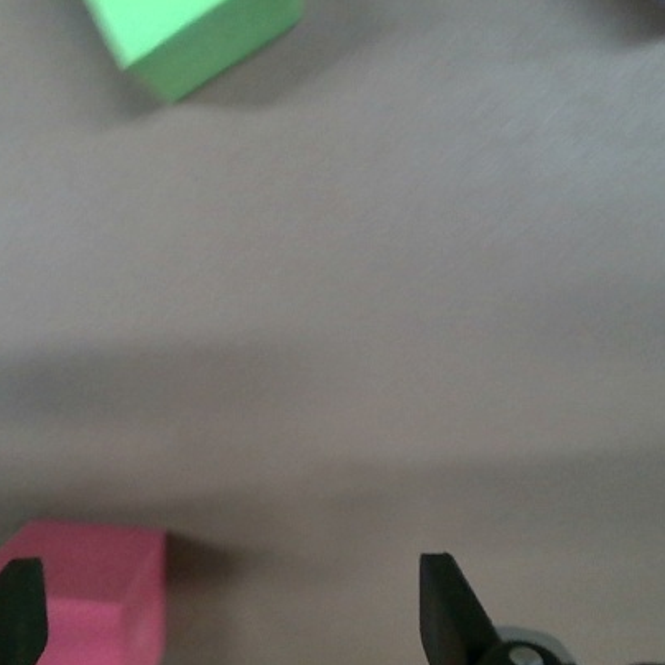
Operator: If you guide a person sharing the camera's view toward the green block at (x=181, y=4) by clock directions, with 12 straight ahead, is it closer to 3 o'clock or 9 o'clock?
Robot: 9 o'clock
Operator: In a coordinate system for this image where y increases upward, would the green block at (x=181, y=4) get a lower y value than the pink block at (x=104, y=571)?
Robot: no
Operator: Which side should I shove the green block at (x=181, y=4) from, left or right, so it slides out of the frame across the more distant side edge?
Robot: left
